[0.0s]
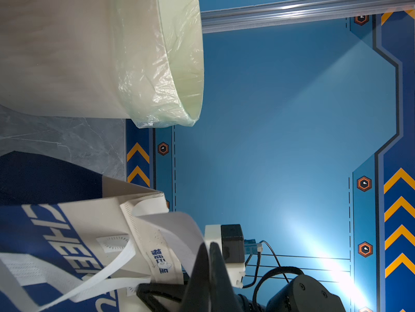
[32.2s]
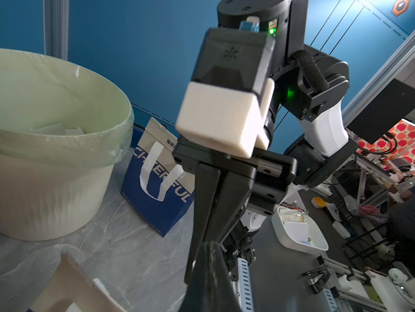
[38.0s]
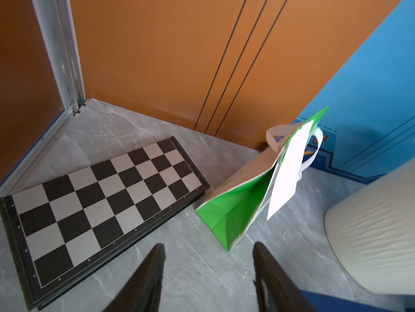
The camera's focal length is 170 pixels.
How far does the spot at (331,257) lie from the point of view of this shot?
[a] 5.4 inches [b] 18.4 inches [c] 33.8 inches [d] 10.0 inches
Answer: [b] 18.4 inches
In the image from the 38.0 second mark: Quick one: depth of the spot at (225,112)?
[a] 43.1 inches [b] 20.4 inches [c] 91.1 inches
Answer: [b] 20.4 inches
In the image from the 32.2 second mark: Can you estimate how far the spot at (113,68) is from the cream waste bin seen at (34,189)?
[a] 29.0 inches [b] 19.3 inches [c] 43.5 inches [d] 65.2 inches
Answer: [b] 19.3 inches
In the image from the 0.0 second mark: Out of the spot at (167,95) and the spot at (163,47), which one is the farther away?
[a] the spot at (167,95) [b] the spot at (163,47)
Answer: [a] the spot at (167,95)
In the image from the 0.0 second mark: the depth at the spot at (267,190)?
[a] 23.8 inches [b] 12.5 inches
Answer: [a] 23.8 inches
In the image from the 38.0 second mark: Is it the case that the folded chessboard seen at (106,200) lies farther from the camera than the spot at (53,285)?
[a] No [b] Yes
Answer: [b] Yes
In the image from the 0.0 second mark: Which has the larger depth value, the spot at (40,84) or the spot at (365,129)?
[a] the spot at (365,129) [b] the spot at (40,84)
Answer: [a] the spot at (365,129)
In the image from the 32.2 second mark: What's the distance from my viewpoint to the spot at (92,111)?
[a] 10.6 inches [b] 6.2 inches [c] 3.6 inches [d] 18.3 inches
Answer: [d] 18.3 inches
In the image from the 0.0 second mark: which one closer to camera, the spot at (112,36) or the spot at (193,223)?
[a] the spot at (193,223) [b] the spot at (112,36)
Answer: [a] the spot at (193,223)
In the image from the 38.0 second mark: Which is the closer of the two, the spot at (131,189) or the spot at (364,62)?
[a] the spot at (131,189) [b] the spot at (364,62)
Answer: [a] the spot at (131,189)
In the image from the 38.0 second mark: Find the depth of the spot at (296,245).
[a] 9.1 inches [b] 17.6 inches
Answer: [b] 17.6 inches
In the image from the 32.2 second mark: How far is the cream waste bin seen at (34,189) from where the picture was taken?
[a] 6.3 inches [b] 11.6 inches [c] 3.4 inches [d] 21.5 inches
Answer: [b] 11.6 inches
